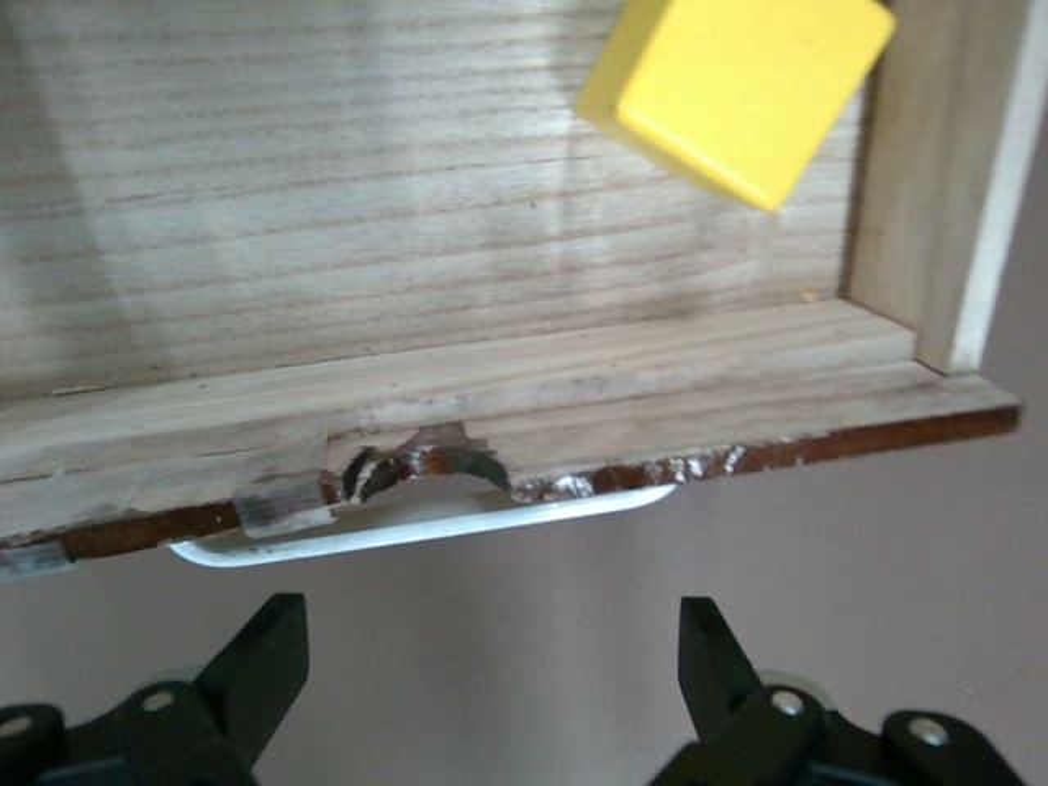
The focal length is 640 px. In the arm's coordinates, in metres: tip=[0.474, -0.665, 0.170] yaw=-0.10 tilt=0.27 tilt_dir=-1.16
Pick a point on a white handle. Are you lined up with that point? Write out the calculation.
White handle: at (426, 529)
Where the gripper would land: (476, 533)
Gap right in the picture ~ -0.016 m
Gap up in the picture ~ 0.002 m
Picture right, in the arm's axes = (cos(yaw), sin(yaw)) = (cos(-0.10), sin(-0.10)) = (0.995, -0.100)
Picture up, in the arm's axes = (-sin(yaw), cos(yaw)) = (0.100, 0.995)
Move = gap right * picture right + gap up * picture up = -0.016 * (0.995, -0.100) + 0.002 * (0.100, 0.995) = (-0.016, 0.004) m
New position = tip + move = (0.474, -0.665) + (-0.016, 0.004) = (0.458, -0.661) m
Length of the move = sqrt((-0.016)**2 + 0.004**2) = 0.016 m
Lined up (within 0.02 m)? 0.016 < 0.02, so yes
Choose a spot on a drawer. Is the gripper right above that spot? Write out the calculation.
Drawer: at (328, 215)
Where the gripper would land: (476, 533)
Gap right in the picture ~ -0.039 m
Gap up in the picture ~ 0.105 m
Picture right, in the arm's axes = (cos(yaw), sin(yaw)) = (cos(-0.10), sin(-0.10)) = (0.995, -0.100)
Picture up, in the arm's axes = (-sin(yaw), cos(yaw)) = (0.100, 0.995)
Move = gap right * picture right + gap up * picture up = -0.039 * (0.995, -0.100) + 0.105 * (0.100, 0.995) = (-0.028, 0.108) m
New position = tip + move = (0.474, -0.665) + (-0.028, 0.108) = (0.446, -0.557) m
Length of the move = sqrt((-0.028)**2 + 0.108**2) = 0.112 m
Lined up (within 0.02 m)? 0.112 >= 0.02, so no
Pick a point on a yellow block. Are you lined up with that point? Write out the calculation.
Yellow block: at (737, 92)
Where the gripper would land: (476, 533)
Gap right in the picture ~ 0.062 m
Gap up in the picture ~ 0.132 m
Picture right, in the arm's axes = (cos(yaw), sin(yaw)) = (cos(-0.10), sin(-0.10)) = (0.995, -0.100)
Picture up, in the arm's axes = (-sin(yaw), cos(yaw)) = (0.100, 0.995)
Move = gap right * picture right + gap up * picture up = 0.062 * (0.995, -0.100) + 0.132 * (0.100, 0.995) = (0.075, 0.125) m
New position = tip + move = (0.474, -0.665) + (0.075, 0.125) = (0.549, -0.540) m
Length of the move = sqrt(0.075**2 + 0.125**2) = 0.146 m
Lined up (within 0.02 m)? 0.146 >= 0.02, so no
